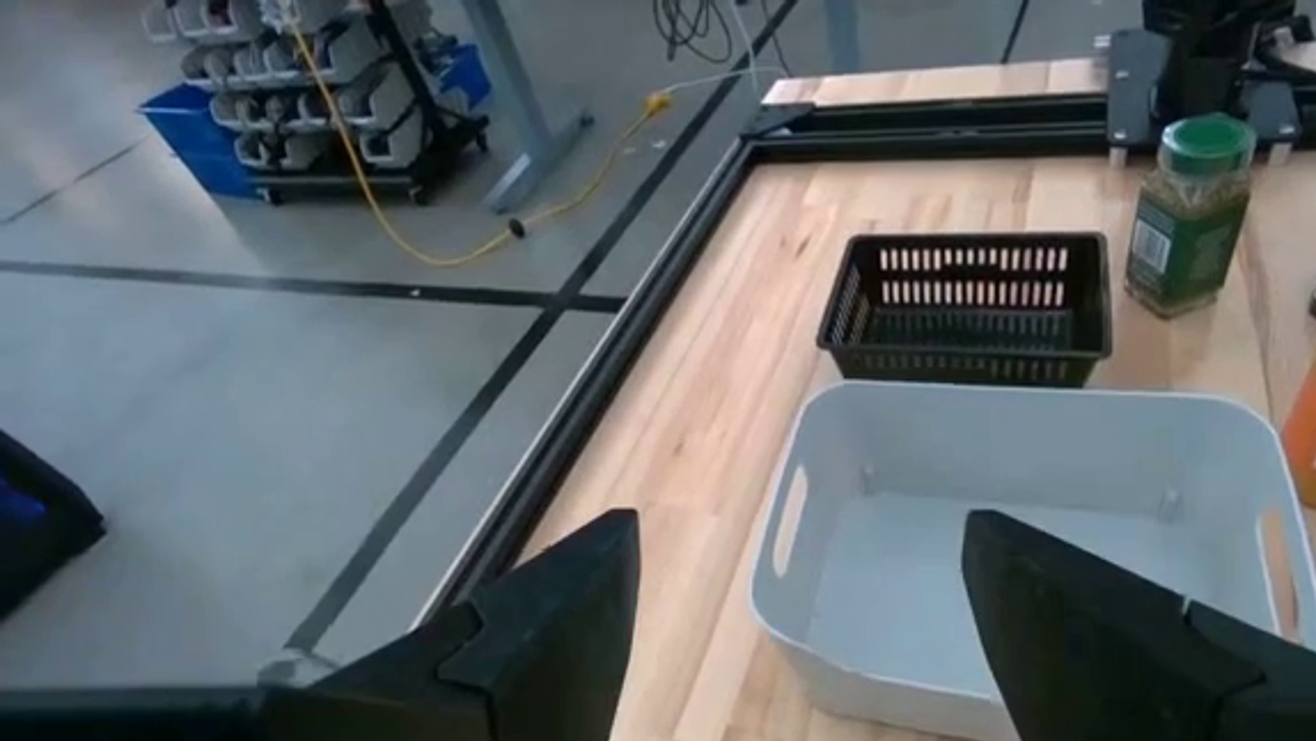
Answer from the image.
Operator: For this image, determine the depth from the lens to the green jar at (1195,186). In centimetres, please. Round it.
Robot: I'd say 40 cm.
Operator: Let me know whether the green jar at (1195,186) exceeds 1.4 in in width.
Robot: yes
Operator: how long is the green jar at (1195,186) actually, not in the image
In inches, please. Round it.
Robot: around 4 in
